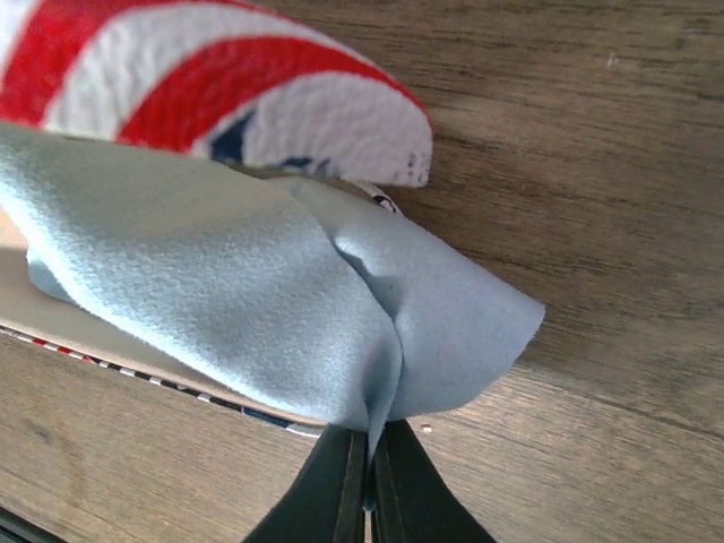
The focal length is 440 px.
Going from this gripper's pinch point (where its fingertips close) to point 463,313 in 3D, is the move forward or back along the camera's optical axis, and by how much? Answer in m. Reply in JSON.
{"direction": "back", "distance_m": 0.020}

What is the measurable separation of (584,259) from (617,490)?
0.202 feet

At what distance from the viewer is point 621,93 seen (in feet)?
0.25

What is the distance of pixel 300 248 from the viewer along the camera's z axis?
0.243 feet

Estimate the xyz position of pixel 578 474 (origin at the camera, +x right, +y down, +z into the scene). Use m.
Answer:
(0.055, 0.051, 0.109)

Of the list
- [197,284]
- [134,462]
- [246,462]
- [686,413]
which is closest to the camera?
[197,284]

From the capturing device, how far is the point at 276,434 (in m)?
0.14

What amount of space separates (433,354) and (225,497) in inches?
5.30

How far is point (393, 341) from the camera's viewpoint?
7.7 centimetres

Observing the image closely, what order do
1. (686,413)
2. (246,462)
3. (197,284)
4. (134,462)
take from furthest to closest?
1. (134,462)
2. (246,462)
3. (686,413)
4. (197,284)

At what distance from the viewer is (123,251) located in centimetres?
6.9

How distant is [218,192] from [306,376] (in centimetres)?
3.5

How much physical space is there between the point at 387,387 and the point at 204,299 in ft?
0.12

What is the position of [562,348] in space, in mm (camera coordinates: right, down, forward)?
(45, 17, 98)

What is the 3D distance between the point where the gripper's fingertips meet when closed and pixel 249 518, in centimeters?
10.6

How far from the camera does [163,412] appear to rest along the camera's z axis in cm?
16.1

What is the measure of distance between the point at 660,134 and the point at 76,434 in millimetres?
232

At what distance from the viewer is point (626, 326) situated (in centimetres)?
9.1

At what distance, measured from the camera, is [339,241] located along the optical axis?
76 millimetres

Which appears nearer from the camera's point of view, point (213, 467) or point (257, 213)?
point (257, 213)

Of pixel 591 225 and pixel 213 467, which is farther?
pixel 213 467

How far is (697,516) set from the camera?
0.10m

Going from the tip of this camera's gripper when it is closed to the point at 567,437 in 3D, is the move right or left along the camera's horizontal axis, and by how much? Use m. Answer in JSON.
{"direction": "right", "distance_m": 0.049}

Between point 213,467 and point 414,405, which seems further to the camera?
point 213,467

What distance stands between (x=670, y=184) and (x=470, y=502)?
9.8 cm

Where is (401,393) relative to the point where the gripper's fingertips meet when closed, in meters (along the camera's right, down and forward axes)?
(0.006, -0.012, -0.015)

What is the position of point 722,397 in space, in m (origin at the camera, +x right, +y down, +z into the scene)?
(0.075, 0.026, 0.090)
